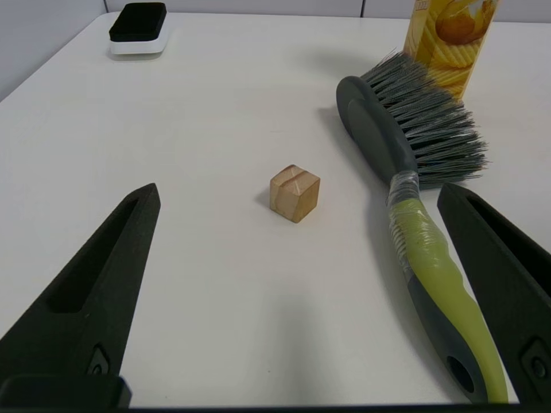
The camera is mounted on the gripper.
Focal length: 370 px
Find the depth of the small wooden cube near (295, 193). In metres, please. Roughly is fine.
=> 0.24 m
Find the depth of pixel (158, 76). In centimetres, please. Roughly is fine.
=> 42 cm
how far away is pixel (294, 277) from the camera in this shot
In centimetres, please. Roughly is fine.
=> 22 cm
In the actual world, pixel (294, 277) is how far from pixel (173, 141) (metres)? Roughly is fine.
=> 0.18 m
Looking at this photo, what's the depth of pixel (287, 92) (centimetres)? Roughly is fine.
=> 40 cm
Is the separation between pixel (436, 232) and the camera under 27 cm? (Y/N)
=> Y
